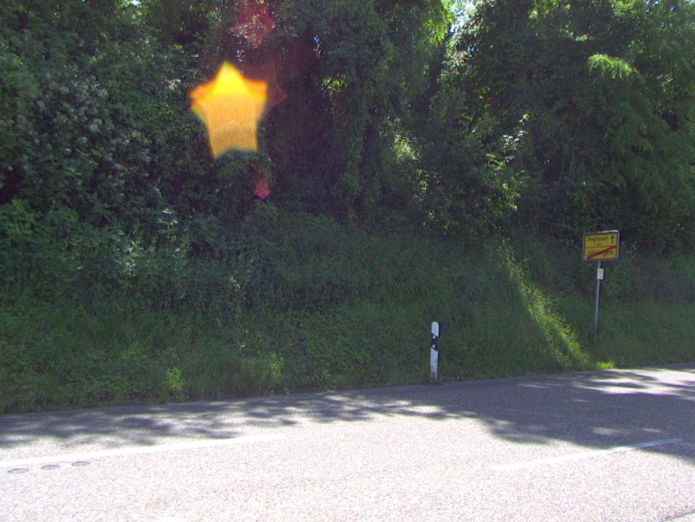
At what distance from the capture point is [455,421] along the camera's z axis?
8.30 meters

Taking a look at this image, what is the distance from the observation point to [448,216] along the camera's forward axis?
17083 millimetres

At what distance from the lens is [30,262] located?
33.0ft

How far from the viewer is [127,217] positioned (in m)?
12.3

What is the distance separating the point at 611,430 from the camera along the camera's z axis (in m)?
7.89

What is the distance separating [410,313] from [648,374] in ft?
16.1

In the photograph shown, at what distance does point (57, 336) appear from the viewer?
926 centimetres

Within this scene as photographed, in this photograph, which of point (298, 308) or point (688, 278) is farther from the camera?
point (688, 278)

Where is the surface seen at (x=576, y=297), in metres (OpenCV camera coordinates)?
(6.10, 0.97, 18.10)

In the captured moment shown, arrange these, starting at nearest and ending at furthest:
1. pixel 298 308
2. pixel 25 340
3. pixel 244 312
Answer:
pixel 25 340 < pixel 244 312 < pixel 298 308

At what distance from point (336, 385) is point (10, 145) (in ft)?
22.3

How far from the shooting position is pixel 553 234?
67.4ft

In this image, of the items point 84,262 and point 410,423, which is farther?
point 84,262

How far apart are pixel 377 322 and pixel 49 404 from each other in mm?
6640

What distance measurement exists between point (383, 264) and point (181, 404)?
270 inches

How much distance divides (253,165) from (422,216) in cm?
496

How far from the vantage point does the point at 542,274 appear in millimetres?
18025

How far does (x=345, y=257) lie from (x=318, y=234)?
84cm

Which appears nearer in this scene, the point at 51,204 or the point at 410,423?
the point at 410,423

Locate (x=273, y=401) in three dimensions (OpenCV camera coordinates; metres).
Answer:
(-1.15, 2.08, 9.64)

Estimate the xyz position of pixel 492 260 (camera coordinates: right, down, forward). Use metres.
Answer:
(3.65, 0.00, 17.02)

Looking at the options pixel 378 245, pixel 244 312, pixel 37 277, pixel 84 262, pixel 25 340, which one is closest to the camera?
pixel 25 340

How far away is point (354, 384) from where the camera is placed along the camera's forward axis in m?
11.3
